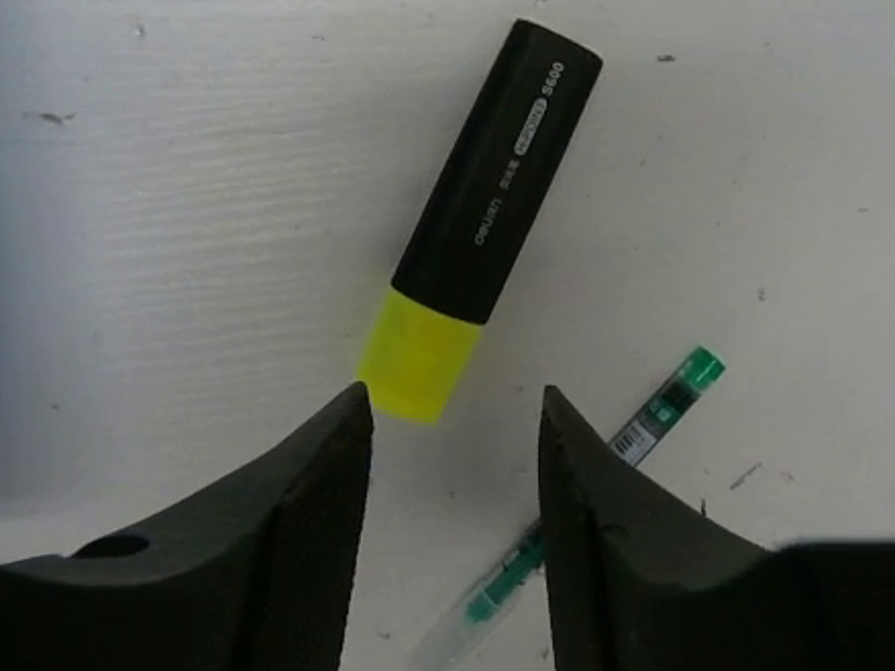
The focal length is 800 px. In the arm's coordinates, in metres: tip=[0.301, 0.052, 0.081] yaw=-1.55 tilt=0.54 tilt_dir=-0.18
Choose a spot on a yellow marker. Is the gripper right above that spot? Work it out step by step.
Yellow marker: pixel (461, 251)
Where the gripper would land: (438, 301)
Gap right in the picture ≈ 0.006 m
Gap up in the picture ≈ 0.012 m
Picture right, in the arm's axes = (cos(yaw), sin(yaw)) = (cos(-1.55), sin(-1.55)) = (0.021, -1.000)
Picture up, in the arm's axes = (-sin(yaw), cos(yaw)) = (1.000, 0.021)
Move = gap right × picture right + gap up × picture up = 0.006 × (0.021, -1.000) + 0.012 × (1.000, 0.021) = (0.012, -0.006) m
Target = tip + move = (0.301, 0.052) + (0.012, -0.006) = (0.313, 0.046) m
Distance to move = √(0.012² + (-0.006)²) = 0.013 m
Lined up (within 0.02 m)? 0.013 < 0.02, so yes
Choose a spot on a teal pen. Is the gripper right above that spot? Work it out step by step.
Teal pen: pixel (484, 604)
Where the gripper would land: (438, 301)
Gap right in the picture ≈ 0.013 m
Gap up in the picture ≈ -0.109 m
Picture right, in the arm's axes = (cos(yaw), sin(yaw)) = (cos(-1.55), sin(-1.55)) = (0.021, -1.000)
Picture up, in the arm's axes = (-sin(yaw), cos(yaw)) = (1.000, 0.021)
Move = gap right × picture right + gap up × picture up = 0.013 × (0.021, -1.000) + (-0.109) × (1.000, 0.021) = (-0.109, -0.015) m
Target = tip + move = (0.301, 0.052) + (-0.109, -0.015) = (0.192, 0.037) m
Distance to move = √((-0.109)² + (-0.015)²) = 0.110 m
Lined up (within 0.02 m)? 0.110 ≥ 0.02, so no
